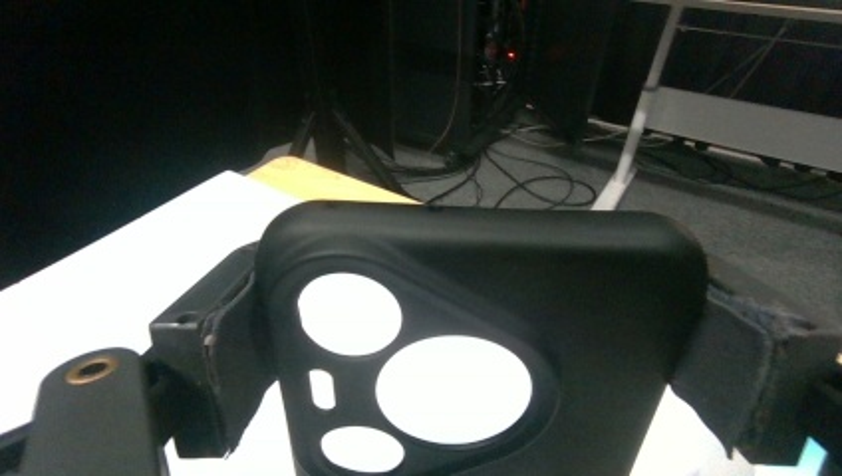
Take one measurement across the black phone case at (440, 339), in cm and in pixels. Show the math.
True size: about 7.5 cm
Edge pixels: (271, 339), (686, 339)
Size in pixels = 686 - 271 = 415 px
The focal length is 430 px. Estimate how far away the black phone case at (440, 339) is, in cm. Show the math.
Distance from the camera = focal length * true size / size in pixels = 430 * 7.5 / 415 = 7.8 cm
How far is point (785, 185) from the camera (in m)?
1.68
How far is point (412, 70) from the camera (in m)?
1.49
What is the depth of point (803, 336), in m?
0.06
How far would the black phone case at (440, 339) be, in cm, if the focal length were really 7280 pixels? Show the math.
Distance from the camera = focal length * true size / size in pixels = 7280 * 7.5 / 415 = 131.6 cm
